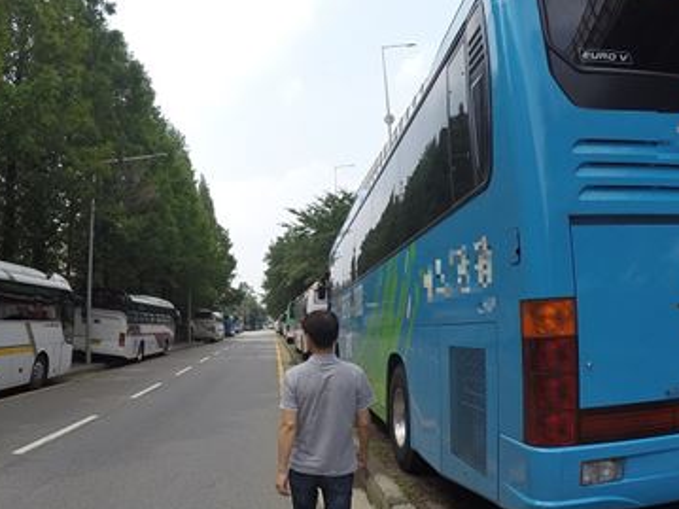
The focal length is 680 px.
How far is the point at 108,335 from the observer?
84.1 ft

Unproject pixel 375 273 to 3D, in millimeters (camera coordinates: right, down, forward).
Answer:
(433, 257, 8973)

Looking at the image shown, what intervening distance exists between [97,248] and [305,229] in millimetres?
12315

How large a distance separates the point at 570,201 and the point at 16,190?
2136 cm

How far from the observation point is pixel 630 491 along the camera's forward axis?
12.3 ft

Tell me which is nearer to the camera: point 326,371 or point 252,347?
point 326,371

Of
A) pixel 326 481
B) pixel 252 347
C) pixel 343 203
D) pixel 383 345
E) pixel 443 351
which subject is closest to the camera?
pixel 326 481

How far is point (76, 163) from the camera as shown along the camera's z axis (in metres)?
20.8

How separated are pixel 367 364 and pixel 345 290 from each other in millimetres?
3819

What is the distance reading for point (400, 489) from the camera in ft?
20.6

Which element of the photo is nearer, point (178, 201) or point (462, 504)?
point (462, 504)

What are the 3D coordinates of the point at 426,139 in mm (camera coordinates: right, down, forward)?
(712, -971, 6029)

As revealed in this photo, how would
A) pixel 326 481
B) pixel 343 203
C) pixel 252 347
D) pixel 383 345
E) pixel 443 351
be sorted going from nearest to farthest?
pixel 326 481, pixel 443 351, pixel 383 345, pixel 343 203, pixel 252 347

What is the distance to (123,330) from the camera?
25775 millimetres

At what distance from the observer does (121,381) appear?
18.7 metres

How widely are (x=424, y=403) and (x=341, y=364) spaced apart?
2072 mm

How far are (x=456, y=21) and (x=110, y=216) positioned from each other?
2541 cm

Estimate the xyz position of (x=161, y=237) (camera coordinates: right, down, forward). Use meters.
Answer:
(-9.39, -0.88, 35.12)

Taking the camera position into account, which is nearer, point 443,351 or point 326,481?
point 326,481

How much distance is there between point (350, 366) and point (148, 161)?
1173 inches

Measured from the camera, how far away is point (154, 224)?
33.5m

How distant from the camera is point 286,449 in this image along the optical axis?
3781 mm

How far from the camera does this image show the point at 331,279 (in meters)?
17.5
